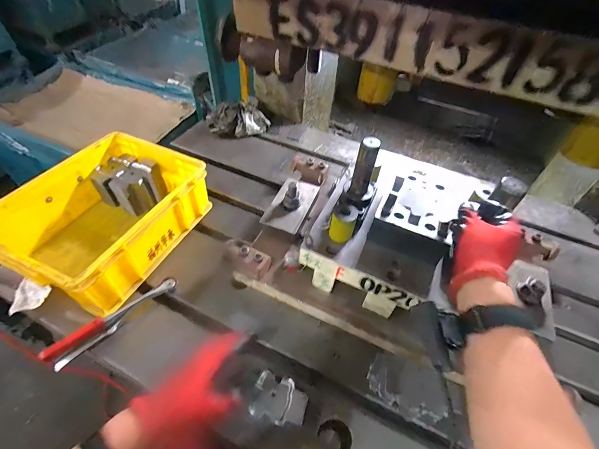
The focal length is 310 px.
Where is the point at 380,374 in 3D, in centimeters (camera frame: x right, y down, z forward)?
(12.6, 23.3, 47.5)

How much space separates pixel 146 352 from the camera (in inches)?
22.16

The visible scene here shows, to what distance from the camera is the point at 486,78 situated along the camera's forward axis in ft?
0.827

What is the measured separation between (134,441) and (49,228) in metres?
0.543

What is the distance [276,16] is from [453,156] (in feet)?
4.750

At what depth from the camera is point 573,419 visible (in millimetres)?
237

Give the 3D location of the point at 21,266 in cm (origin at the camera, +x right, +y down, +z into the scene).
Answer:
(-45.0, 6.8, 49.6)

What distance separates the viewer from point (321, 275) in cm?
55.2

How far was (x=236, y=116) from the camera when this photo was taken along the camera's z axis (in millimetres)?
972

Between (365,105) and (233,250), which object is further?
(365,105)

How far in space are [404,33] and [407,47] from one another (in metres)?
0.011

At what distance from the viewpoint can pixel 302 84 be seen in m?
0.995

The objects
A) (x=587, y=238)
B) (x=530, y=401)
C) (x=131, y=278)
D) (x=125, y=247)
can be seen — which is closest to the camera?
(x=530, y=401)

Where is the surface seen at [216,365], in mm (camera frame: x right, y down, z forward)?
(-111, 188, 407)

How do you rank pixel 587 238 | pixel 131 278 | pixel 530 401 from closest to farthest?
pixel 530 401 < pixel 131 278 < pixel 587 238

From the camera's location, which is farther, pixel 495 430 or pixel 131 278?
pixel 131 278

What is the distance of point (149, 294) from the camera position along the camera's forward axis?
57.8cm

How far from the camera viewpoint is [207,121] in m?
0.977

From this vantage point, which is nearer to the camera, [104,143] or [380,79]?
[380,79]

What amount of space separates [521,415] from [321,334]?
0.334 m

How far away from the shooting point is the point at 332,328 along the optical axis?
1.817ft

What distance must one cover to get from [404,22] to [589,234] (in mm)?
881

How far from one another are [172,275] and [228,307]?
13.4 centimetres
